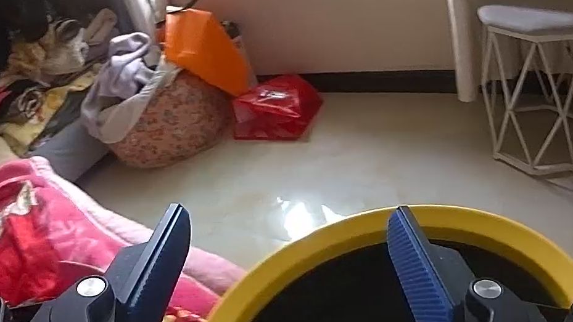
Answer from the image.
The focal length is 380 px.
[request] Next: overall length of the flowered laundry basket @ (187, 118). Use feet. Number only.
[reply] 1.6
[request] In this picture, how far from the camera is the orange bag @ (197, 43)? Use feet. Number only.
[reply] 4.8
[request] Work out whether the red bag @ (279, 107) or the yellow bin is the more distant one.
[reply] red bag
[request] What would you say the width of the red bag @ (279, 107) is? Use feet. Number only.
[reply] 1.2
